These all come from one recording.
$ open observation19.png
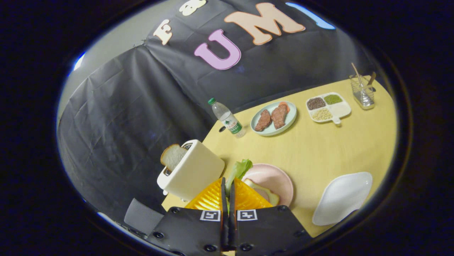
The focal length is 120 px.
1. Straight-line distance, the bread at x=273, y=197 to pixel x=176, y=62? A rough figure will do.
1.11 m
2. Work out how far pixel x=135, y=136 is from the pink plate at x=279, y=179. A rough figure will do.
Looks like 0.96 m.
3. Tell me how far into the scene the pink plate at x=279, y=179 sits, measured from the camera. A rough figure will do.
Its depth is about 0.25 m.
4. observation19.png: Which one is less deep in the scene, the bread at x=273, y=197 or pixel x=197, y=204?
The nearer one is pixel x=197, y=204.
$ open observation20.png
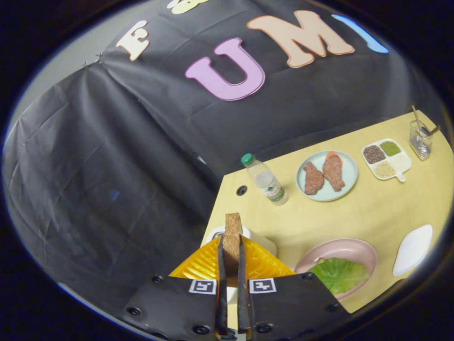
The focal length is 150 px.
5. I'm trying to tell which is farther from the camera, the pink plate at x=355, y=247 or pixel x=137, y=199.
I think pixel x=137, y=199.
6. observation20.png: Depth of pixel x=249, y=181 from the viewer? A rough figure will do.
0.67 m, roughly.
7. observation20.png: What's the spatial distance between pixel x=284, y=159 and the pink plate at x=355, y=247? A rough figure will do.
Best guess: 0.50 m.
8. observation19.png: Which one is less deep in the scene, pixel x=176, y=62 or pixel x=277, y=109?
That's pixel x=277, y=109.
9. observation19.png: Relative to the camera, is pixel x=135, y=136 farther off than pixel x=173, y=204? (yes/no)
Yes.
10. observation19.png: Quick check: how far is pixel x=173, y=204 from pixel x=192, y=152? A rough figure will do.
It comes to 0.35 m.
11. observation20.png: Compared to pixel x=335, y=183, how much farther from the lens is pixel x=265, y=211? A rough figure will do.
By about 0.12 m.
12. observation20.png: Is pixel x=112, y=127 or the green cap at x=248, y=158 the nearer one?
Should be the green cap at x=248, y=158.
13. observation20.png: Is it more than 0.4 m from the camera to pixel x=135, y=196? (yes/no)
Yes.
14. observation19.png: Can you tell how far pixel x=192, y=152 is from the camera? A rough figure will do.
Somewhere near 0.33 m.
